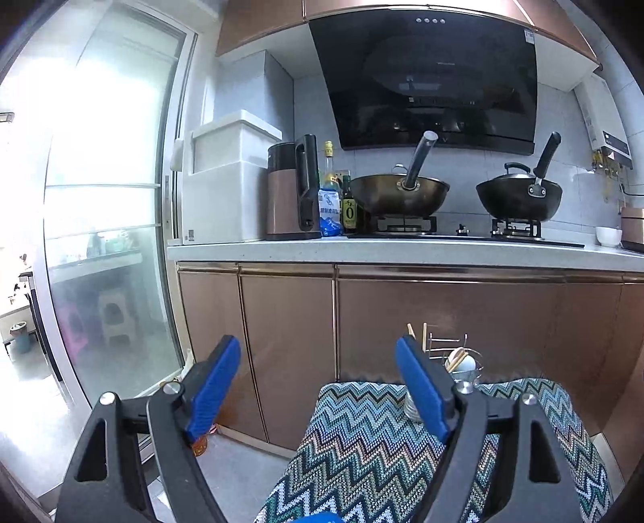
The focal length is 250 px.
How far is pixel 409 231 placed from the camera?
719 mm

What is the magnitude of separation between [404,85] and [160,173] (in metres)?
0.979

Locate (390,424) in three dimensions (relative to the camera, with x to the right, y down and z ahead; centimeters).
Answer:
(14.2, 30.4, 40.9)

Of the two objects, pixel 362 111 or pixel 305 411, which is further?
pixel 362 111

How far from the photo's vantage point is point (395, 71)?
60.6 centimetres

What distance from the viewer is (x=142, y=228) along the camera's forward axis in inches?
31.36

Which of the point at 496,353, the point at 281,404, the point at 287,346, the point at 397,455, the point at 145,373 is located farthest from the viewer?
the point at 145,373

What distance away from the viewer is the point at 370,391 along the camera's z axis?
52.6cm

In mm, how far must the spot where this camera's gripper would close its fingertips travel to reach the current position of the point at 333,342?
471

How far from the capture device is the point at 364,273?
521 mm

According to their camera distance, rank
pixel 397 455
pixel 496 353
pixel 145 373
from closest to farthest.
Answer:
pixel 397 455, pixel 496 353, pixel 145 373

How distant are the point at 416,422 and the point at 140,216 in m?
1.108

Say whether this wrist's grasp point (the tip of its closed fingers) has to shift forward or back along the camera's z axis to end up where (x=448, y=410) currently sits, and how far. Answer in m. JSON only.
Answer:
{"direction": "back", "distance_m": 0.065}

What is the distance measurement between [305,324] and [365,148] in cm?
82.2

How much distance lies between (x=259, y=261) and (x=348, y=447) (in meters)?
0.461

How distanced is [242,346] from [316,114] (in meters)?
1.079

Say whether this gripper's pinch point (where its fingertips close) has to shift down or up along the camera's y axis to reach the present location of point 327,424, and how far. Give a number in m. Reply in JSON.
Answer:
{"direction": "down", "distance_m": 0.263}

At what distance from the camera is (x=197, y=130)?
2.013ft

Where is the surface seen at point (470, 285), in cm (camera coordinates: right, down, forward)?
(31.8, 2.9, 44.8)

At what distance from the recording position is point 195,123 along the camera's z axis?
2.696ft

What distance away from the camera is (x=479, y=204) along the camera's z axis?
885mm

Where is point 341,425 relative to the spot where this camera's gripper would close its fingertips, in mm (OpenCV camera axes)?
(45, 268, 284)

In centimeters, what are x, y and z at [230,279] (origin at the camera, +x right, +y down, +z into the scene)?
(-24.3, 2.3, 64.7)

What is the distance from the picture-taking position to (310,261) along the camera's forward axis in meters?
0.557

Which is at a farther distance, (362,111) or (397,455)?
(362,111)

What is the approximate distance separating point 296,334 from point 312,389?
6.77 inches
